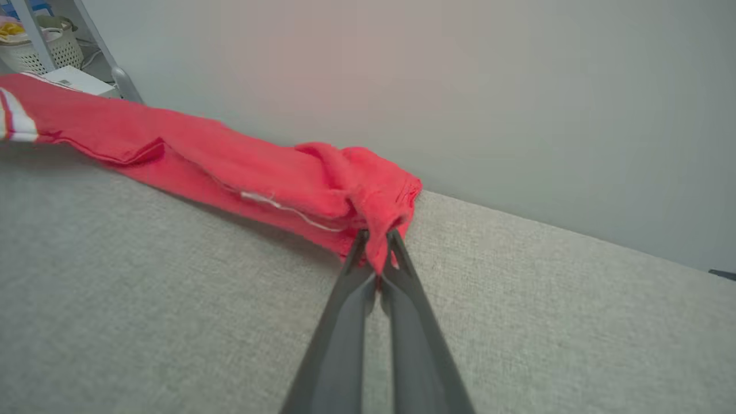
The camera is separated from the surface at x=516, y=336 by 14.7 centimetres.
Of the surface at x=533, y=311 and the surface at x=149, y=330, the one nearer the lens is the surface at x=149, y=330.
Measured from the camera, the surface at x=233, y=336 is 13.1 centimetres away.
Measured from the camera, the surface at x=217, y=280 is 14.6 centimetres away.
Measured point to point, the surface at x=533, y=311 and the surface at x=516, y=336 are 2.2 centimetres apart.
The surface at x=672, y=313 has a depth from the camera of 16.8 centimetres.
In this image, the depth of the surface at x=502, y=332 is roughly 14.8 centimetres.
